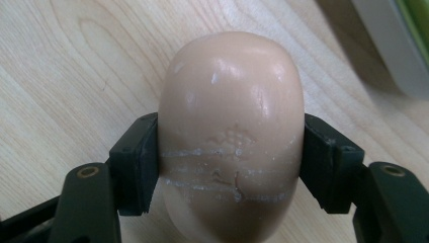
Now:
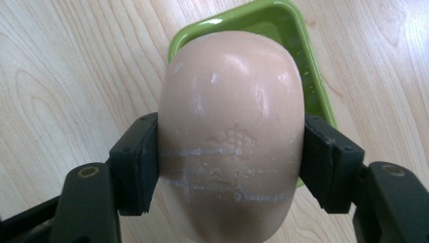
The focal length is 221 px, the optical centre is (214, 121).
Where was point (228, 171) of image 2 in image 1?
moved
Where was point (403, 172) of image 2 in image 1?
on the gripper
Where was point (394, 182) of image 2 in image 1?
on the gripper
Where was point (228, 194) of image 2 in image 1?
moved
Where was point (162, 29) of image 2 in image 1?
out of view
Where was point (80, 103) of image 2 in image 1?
[150, 13]
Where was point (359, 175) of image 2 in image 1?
on the gripper
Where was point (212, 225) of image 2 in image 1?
moved
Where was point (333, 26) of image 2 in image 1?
out of view
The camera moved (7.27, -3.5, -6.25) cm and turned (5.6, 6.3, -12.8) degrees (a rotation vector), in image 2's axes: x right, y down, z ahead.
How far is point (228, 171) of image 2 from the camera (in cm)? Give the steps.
In image 1: it moved, so can't triangulate
Depth ≈ 7.7 cm
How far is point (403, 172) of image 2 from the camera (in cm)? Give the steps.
In image 1: it moves with the camera, so can't triangulate
Depth ≈ 6.4 cm
